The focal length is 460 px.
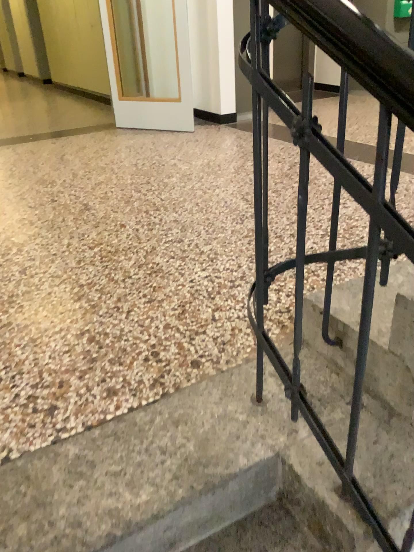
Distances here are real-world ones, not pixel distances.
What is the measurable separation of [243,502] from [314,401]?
0.30m

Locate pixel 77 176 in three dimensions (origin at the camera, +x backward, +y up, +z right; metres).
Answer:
(-3.22, 0.65, -0.90)

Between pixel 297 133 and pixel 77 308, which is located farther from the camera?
pixel 77 308

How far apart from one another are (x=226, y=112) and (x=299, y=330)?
3.88 meters

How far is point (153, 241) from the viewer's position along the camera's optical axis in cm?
214

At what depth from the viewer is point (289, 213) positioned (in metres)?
2.39

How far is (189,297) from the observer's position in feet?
5.49

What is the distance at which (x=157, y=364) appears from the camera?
1348 mm

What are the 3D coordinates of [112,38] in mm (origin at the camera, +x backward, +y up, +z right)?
(-4371, 2195, -892)

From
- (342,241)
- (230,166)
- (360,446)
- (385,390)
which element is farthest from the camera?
(230,166)

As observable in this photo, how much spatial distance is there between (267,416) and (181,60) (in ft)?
12.0

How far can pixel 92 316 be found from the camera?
5.24 feet

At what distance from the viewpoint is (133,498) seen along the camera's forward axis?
3.11ft

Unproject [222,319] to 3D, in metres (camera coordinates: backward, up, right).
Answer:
(-1.55, -0.17, 0.05)

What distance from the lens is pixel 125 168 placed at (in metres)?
3.35

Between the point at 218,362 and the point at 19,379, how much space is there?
0.57m

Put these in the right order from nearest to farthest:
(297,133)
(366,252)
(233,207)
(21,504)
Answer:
(366,252) < (297,133) < (21,504) < (233,207)

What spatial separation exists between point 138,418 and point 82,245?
1.18 m

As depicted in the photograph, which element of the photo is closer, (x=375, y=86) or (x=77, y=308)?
(x=375, y=86)

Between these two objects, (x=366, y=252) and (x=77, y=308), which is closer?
(x=366, y=252)

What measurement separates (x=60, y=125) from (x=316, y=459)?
468 cm

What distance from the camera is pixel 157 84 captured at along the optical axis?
15.2ft

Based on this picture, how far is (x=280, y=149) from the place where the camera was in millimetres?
3705
